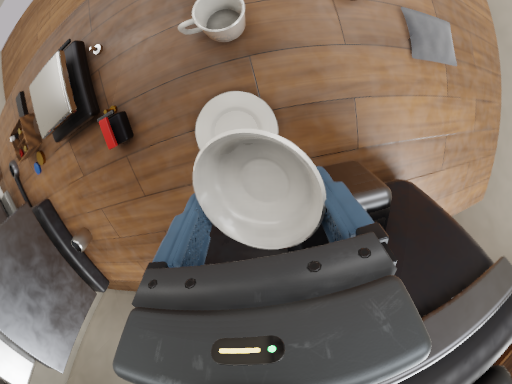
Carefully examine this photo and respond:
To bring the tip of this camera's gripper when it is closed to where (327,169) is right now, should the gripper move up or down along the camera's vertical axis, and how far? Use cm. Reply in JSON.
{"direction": "up", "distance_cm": 4.3}

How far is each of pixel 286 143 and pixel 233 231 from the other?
0.084 m

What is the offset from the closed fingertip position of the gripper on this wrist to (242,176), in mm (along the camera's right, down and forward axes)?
(-12, -14, -10)

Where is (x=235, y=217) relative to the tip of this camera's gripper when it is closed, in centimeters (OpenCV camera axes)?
(-1.8, 1.8, 0.1)

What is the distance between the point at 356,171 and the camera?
302 mm

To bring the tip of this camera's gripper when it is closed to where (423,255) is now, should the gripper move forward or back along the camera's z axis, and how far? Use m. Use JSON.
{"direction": "forward", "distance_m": 0.058}

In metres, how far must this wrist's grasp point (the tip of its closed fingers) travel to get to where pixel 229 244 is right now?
0.233

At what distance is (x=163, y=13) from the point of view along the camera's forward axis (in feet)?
0.822

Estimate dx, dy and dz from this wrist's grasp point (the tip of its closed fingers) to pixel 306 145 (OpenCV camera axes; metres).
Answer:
(0.108, -0.103, 0.252)

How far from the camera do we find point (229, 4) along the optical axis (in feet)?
0.770

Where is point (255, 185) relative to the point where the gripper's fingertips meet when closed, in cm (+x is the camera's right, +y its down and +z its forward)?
(-0.2, -0.7, -0.9)

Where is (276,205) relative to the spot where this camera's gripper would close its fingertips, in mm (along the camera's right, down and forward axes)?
(13, 8, -7)

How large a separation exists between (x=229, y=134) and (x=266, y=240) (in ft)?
0.272

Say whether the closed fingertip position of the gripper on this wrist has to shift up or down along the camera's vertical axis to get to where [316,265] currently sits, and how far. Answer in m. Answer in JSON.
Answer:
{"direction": "down", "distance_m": 0.021}

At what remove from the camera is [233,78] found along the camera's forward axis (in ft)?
1.102

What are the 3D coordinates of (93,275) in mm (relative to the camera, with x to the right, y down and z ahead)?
(-722, 371, 598)

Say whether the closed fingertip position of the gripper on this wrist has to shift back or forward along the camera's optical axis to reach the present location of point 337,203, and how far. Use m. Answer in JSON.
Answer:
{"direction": "back", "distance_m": 0.056}

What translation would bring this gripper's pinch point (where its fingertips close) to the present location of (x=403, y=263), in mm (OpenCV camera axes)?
(217, 104, 64)

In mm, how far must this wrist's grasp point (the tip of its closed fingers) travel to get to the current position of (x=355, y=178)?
206

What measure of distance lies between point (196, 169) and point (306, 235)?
84 mm
